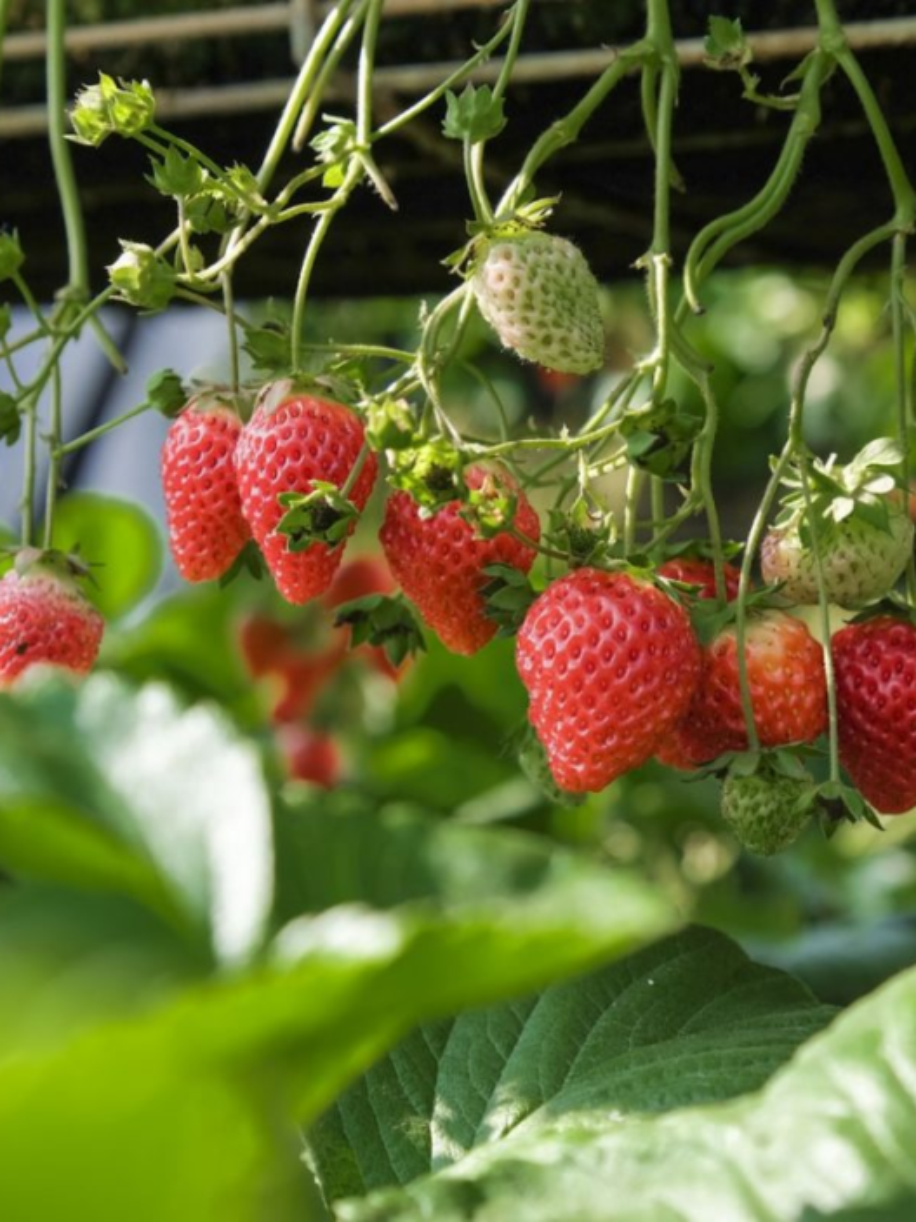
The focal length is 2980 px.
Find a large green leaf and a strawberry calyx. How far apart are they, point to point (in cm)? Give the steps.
Large green leaf: pixel (567, 1059), depth ≈ 61.3 cm
Strawberry calyx: pixel (499, 233), depth ≈ 58.0 cm
Offset across the image ≈ 16.6 cm
Depth offset = 61.3 - 58.0 = 3.3 cm
Distance = √(offset across the image² + depth offset²) = √(16.6² + 3.3²) = 16.9 cm
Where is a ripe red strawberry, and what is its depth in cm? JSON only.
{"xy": [605, 673], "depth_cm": 58.3}
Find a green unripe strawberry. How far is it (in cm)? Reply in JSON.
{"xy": [541, 301], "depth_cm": 57.0}
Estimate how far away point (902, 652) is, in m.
0.613
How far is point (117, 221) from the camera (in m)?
0.824
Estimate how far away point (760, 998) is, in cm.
62.9
